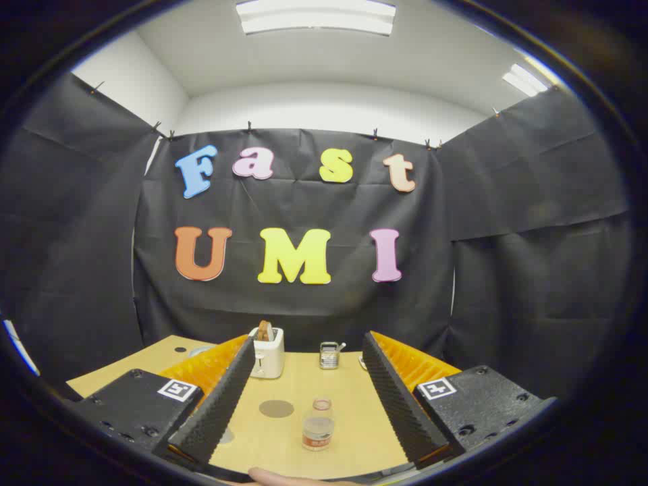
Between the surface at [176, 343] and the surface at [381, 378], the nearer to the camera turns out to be the surface at [381, 378].
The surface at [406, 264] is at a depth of 1.096 metres.
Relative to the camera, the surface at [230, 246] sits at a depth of 1.035 metres.
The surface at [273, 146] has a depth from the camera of 1.185 metres.
